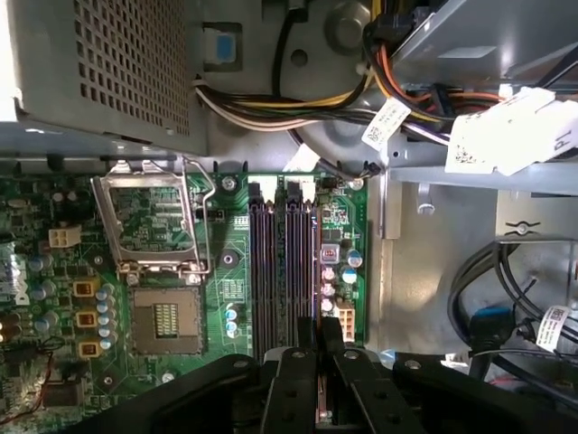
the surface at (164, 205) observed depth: 20.2 centimeters
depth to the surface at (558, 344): 19.8 centimeters
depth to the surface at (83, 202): 19.9 centimeters
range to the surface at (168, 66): 13.9 centimeters
